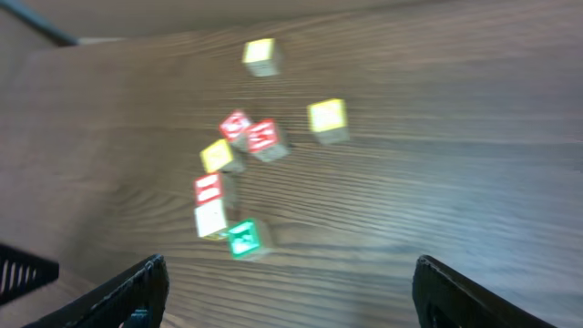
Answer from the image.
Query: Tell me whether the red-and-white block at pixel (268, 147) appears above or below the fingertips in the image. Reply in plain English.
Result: The red-and-white block at pixel (268, 147) appears above the fingertips in the image.
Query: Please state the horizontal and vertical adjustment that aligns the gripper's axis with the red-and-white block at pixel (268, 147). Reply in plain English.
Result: You'd move 0.021m to the left and 0.036m down.
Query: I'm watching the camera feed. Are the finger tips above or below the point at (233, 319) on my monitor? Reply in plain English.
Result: The finger tips appear above the point at (233, 319) in the photo.
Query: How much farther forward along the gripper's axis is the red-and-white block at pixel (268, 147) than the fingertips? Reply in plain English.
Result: Around 0.200m forward.
